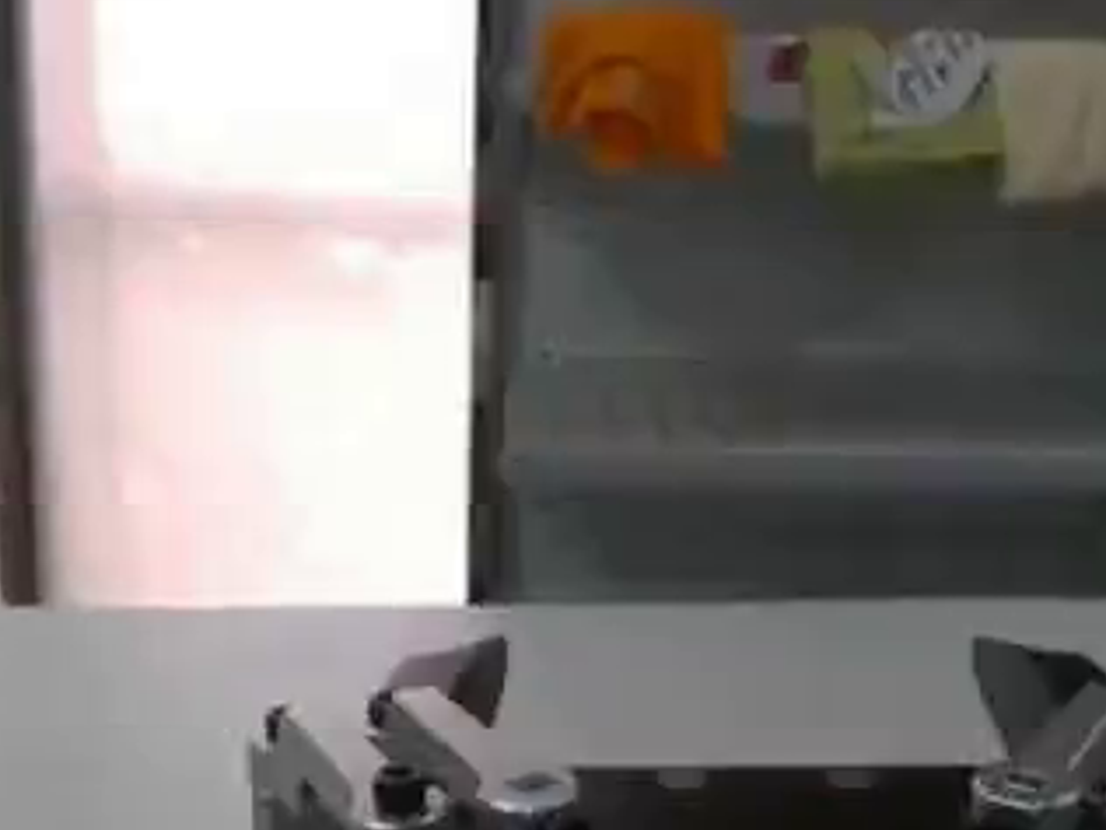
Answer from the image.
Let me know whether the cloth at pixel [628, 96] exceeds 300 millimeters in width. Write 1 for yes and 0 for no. 0
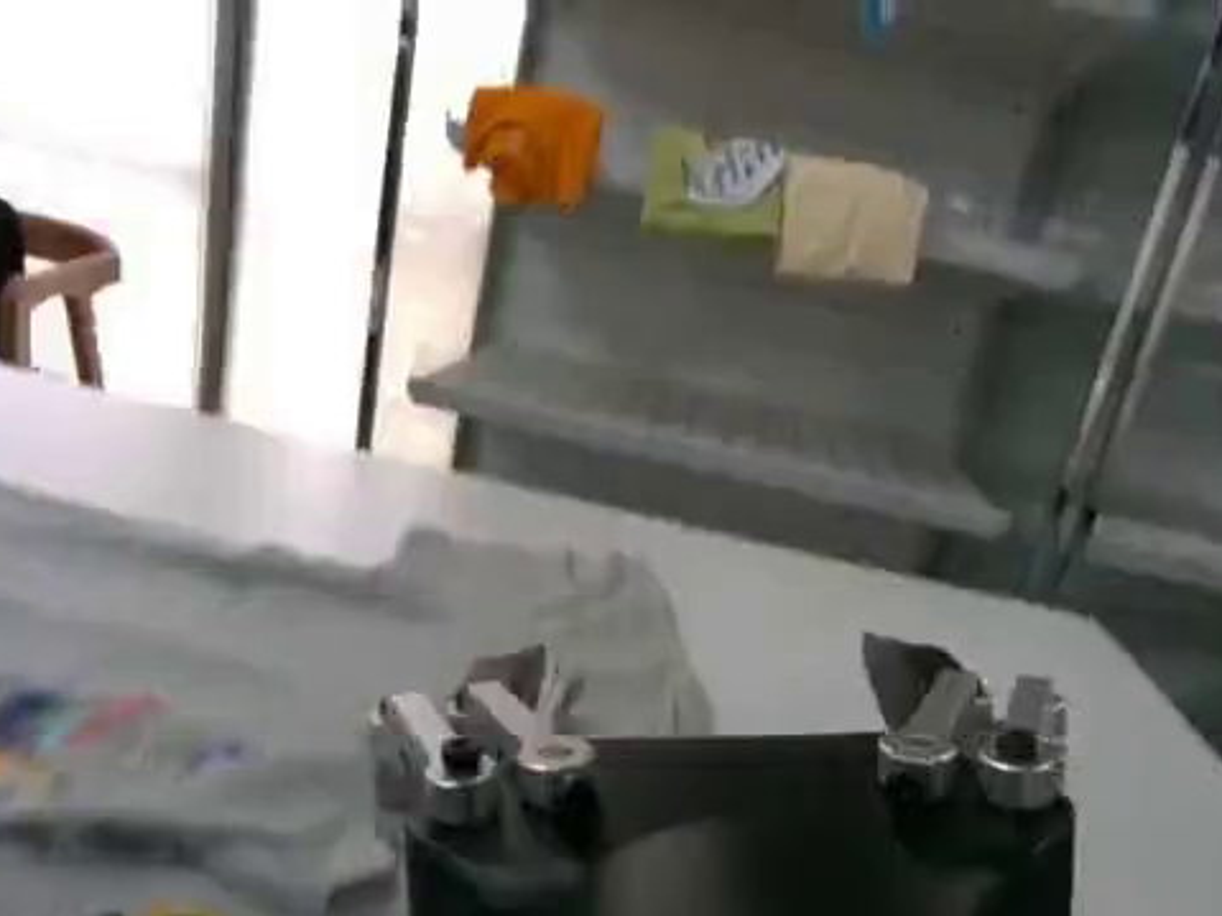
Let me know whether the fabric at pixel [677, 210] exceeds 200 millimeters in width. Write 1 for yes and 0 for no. 0
